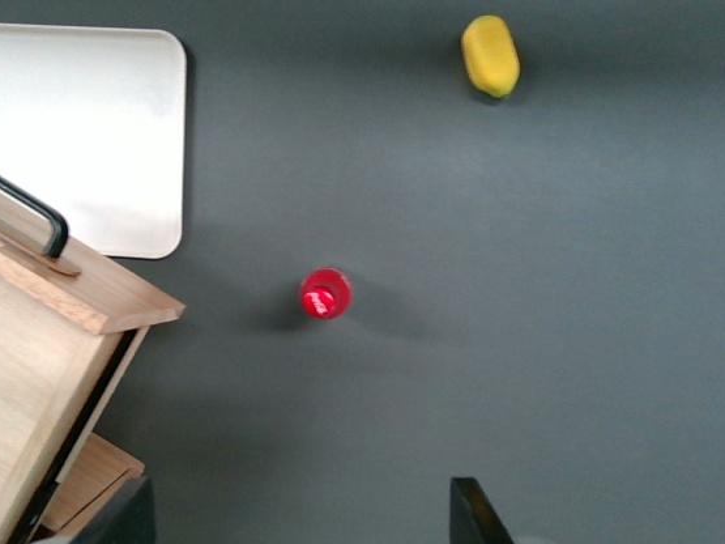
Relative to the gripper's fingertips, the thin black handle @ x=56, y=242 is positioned 19.1 centimetres to the left, 7.8 centimetres up and 22.2 centimetres forward.
